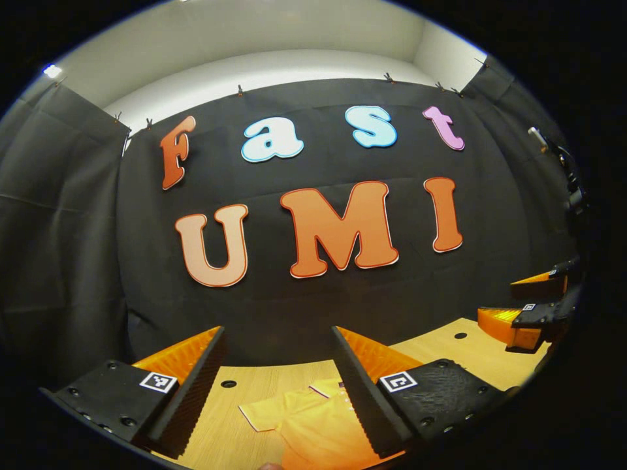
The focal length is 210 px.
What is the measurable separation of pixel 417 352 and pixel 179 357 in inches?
31.32

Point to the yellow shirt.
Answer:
(310,420)

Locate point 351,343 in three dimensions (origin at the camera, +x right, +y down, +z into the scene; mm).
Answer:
(29, 82, 122)

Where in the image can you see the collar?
(331, 387)

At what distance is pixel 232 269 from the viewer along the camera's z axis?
674 mm

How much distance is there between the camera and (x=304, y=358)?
2.192 feet

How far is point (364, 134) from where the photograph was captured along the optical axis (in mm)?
764

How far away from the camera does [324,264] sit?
69.0cm

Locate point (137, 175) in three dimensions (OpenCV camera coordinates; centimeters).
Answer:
(-82.7, -34.0, 70.0)

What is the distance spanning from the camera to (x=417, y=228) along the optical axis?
2.409 feet

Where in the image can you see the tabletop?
(232,420)

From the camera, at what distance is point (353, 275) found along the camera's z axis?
27.79 inches

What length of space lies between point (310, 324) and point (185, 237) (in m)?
0.589

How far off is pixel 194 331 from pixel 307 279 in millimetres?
520

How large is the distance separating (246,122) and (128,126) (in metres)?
0.895

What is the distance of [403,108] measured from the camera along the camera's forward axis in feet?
2.677

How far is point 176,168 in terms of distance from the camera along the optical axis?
723 millimetres
